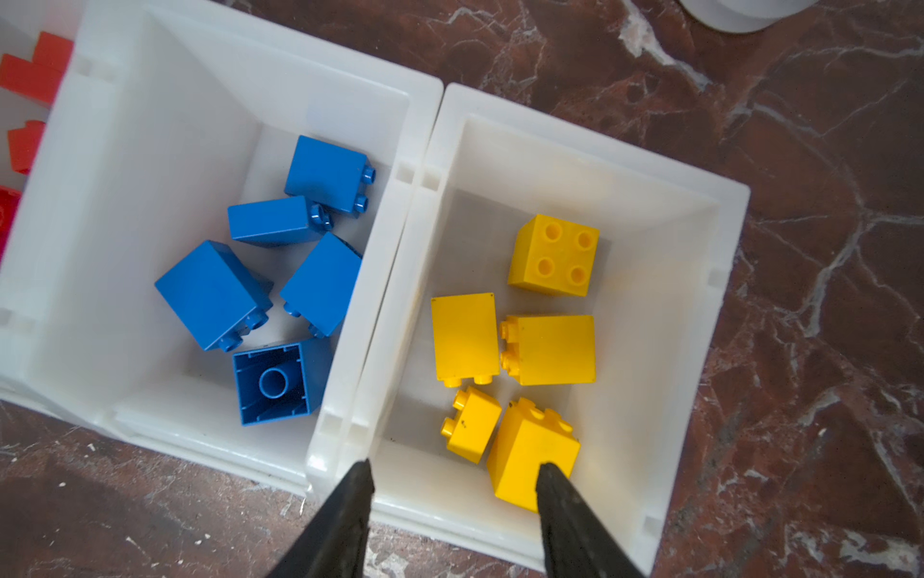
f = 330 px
[request] If the blue brick at pixel (216, 297) were nudged slightly rightward in the image, would it get farther sideways from the yellow brick at pixel (550, 356)?
[reply] no
[request] Is the yellow brick at pixel (550, 356) inside a full-height crop that spans from the image's right edge to the gripper?
[reply] yes
[request] If this photo were rotated 180 degrees, which side of the yellow lego at pixel (556, 245) would the blue brick at pixel (216, 297) be on: left or right?
[reply] right
